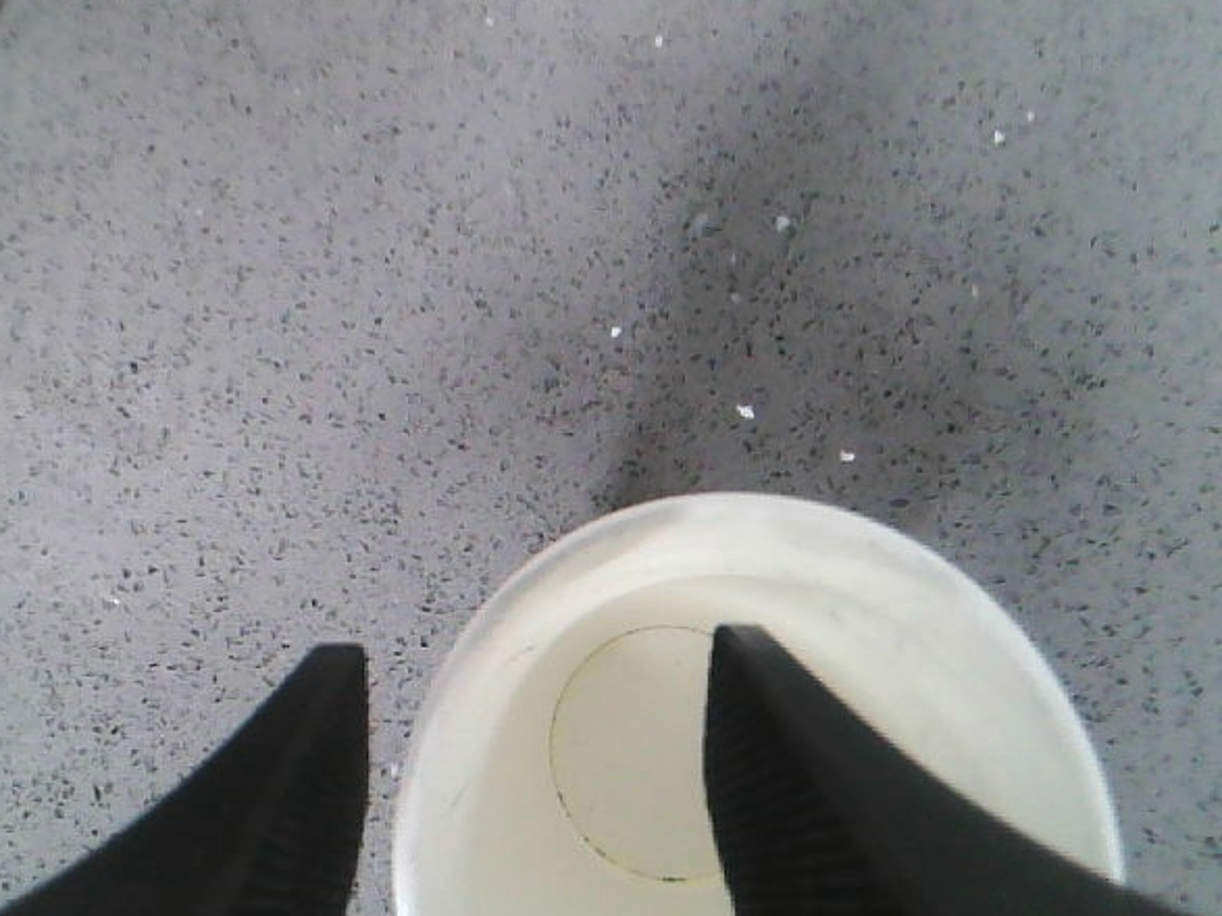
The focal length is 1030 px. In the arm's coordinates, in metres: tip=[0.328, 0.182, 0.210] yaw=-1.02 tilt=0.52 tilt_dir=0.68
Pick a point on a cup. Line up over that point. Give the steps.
Cup: pixel (552, 835)
Going straight down, the gripper lands at: (559, 657)
Gap right in the image ~ -0.003 m
Gap up in the image ~ -0.041 m
Image right, in the arm's axes = (cos(yaw), sin(yaw)) = (cos(-1.02), sin(-1.02)) = (0.523, -0.852)
Image up, in the arm's axes = (-sin(yaw), cos(yaw)) = (0.852, 0.523)
Move = gap right * image right + gap up * image up = -0.003 * (0.523, -0.852) + (-0.041) * (0.852, 0.523) = (-0.037, -0.019) m
New position = tip + move = (0.328, 0.182) + (-0.037, -0.019) = (0.291, 0.163) m
Distance to move = sqrt((-0.037)**2 + (-0.019)**2) = 0.042 m
Lined up before moving (within 0.02 m)? 0.042 >= 0.02, so no
